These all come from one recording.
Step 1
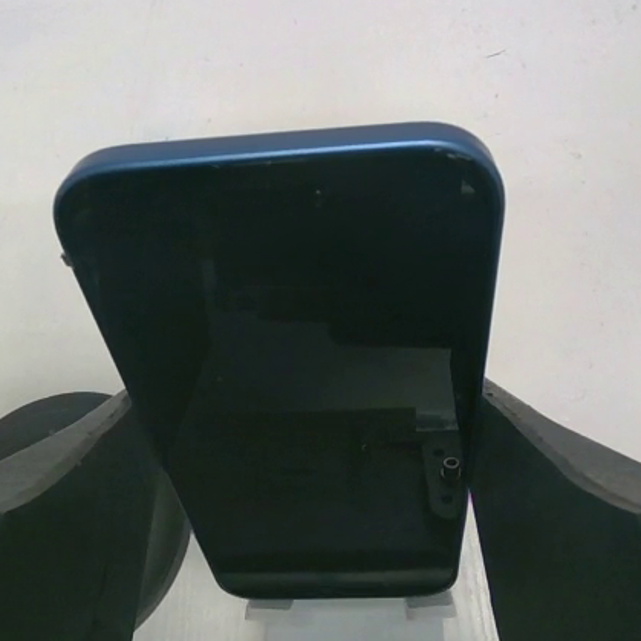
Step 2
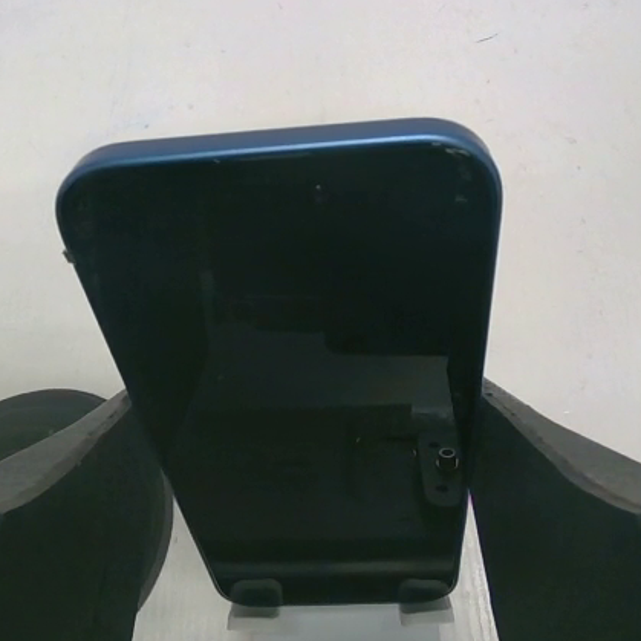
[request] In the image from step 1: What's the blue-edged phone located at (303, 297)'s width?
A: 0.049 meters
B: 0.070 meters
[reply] B
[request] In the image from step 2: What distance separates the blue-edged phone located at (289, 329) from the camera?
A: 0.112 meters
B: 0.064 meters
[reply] A
